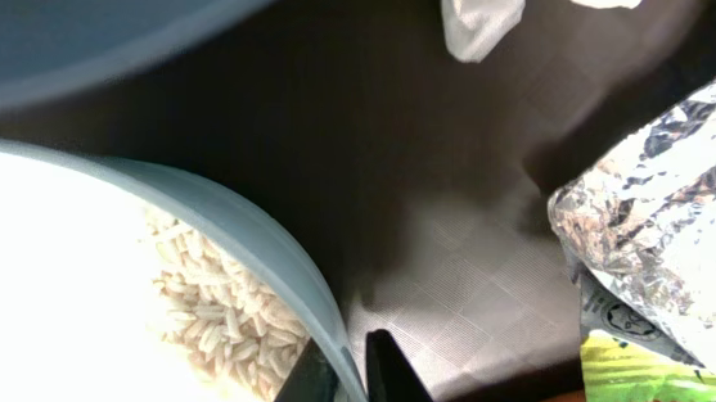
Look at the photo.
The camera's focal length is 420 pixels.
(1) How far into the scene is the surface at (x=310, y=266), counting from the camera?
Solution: 9.9 cm.
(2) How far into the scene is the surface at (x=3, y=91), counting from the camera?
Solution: 9.3 cm.
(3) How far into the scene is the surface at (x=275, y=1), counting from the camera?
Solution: 8.9 cm.
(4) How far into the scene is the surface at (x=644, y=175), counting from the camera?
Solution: 8.7 cm.
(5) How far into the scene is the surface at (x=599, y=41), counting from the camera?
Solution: 9.1 cm.
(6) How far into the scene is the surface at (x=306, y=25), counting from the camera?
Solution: 9.0 cm.
